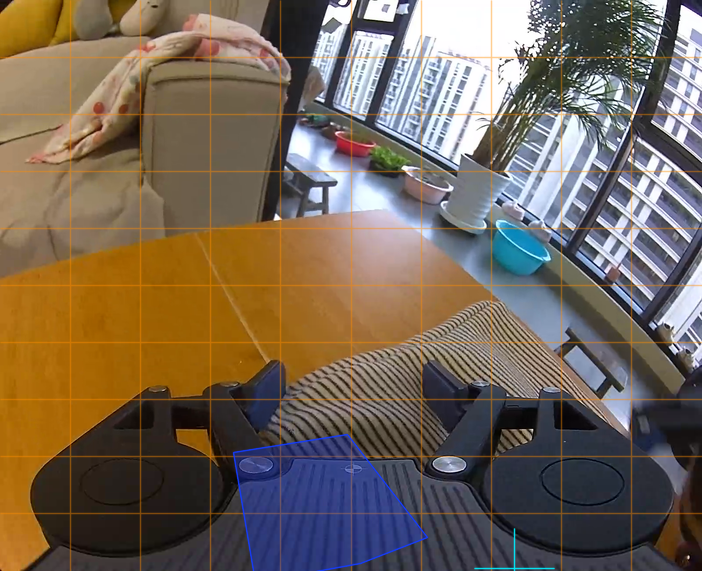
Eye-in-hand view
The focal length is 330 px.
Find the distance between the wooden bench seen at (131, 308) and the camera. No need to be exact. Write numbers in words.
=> nineteen centimetres
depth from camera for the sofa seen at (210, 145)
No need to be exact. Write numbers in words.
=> forty-six centimetres
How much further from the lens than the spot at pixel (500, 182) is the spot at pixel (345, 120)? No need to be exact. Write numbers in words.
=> one hundred eight centimetres
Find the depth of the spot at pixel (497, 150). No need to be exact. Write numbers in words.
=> one hundred forty-seven centimetres
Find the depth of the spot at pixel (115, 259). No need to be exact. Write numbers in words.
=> twenty-two centimetres
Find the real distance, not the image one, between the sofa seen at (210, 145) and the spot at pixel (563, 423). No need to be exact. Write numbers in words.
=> fifty-six centimetres
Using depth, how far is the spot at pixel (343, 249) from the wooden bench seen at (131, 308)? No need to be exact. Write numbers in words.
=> twenty centimetres
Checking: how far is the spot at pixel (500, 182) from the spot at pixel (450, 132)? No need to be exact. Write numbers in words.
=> seventy-nine centimetres
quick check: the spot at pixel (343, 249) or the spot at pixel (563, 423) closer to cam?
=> the spot at pixel (563, 423)
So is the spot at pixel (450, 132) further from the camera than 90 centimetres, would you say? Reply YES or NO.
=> YES
